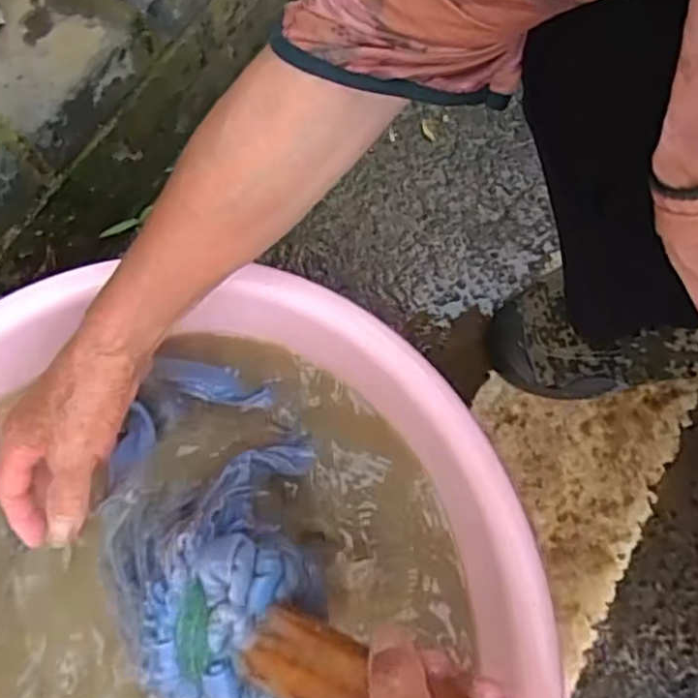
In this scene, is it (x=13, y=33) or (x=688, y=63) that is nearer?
(x=688, y=63)

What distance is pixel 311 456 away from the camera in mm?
488

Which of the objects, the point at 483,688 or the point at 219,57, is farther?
the point at 219,57

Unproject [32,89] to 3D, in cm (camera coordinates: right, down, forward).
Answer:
(-21.3, -17.4, 42.0)

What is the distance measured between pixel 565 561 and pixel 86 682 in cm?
34.4

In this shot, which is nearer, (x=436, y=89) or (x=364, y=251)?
(x=436, y=89)

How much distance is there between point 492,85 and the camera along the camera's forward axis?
293 mm

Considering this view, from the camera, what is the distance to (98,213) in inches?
21.39

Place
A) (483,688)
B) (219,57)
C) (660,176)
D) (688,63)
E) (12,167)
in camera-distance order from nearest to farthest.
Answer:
(688,63), (660,176), (483,688), (12,167), (219,57)

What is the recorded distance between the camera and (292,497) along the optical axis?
0.477m

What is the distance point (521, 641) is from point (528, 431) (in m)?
0.200

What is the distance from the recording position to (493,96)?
0.975ft

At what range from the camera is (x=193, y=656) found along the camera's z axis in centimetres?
35.3

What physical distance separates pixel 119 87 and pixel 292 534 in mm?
331

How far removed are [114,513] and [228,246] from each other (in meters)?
0.196

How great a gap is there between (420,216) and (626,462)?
0.261 metres

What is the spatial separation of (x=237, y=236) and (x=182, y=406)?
190 millimetres

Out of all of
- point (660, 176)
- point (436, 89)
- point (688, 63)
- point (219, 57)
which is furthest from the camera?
point (219, 57)

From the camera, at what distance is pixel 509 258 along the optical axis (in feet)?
2.040

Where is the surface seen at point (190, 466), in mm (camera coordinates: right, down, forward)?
(-105, 71, 462)

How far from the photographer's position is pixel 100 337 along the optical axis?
361 millimetres

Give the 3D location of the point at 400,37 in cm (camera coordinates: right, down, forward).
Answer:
(2.1, -12.9, 26.6)

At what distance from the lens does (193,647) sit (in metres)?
0.353
